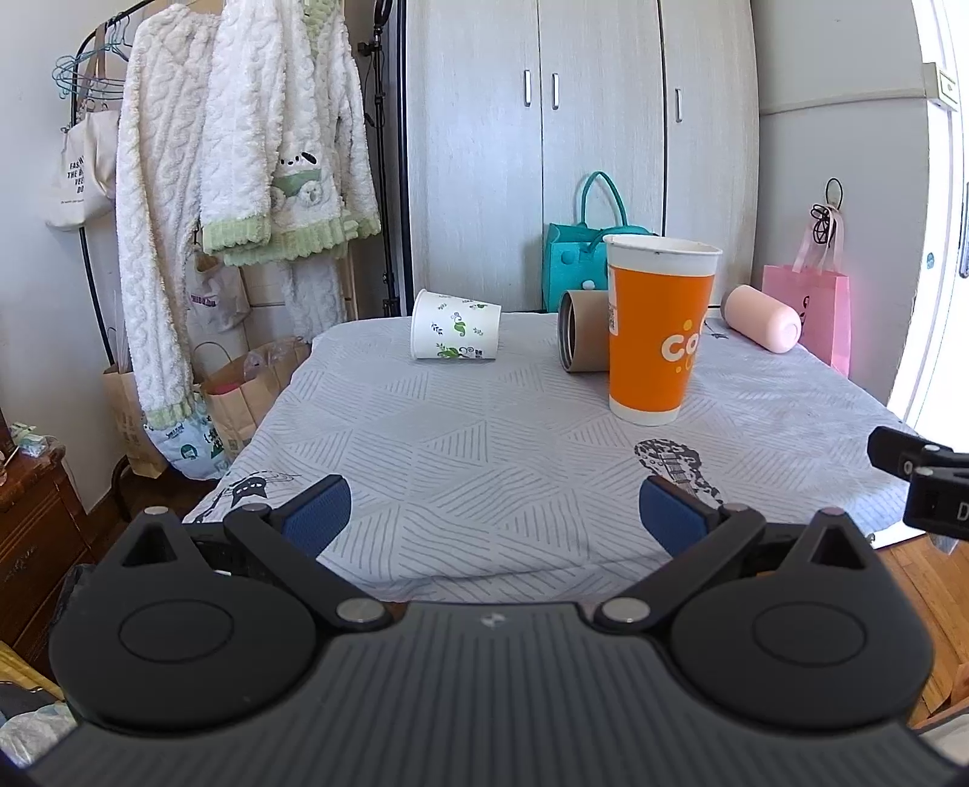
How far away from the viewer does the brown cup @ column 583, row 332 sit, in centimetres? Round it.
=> From the viewpoint of this photo, the brown cup @ column 583, row 332 is 38 cm away.
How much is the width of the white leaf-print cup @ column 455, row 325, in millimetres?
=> From the image, the width of the white leaf-print cup @ column 455, row 325 is estimated at 82 mm.
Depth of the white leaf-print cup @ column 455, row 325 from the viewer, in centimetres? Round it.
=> The white leaf-print cup @ column 455, row 325 lies at roughly 42 cm from the camera.
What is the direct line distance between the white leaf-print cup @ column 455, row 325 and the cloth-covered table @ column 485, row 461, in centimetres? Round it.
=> distance from the white leaf-print cup @ column 455, row 325 to the cloth-covered table @ column 485, row 461 is roughly 16 cm
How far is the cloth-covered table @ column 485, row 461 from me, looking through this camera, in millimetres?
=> In camera coordinates, the cloth-covered table @ column 485, row 461 has a depth of 293 mm.
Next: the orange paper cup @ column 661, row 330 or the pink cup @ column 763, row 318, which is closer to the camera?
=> Of the orange paper cup @ column 661, row 330 and the pink cup @ column 763, row 318, the camera is closer to the orange paper cup.
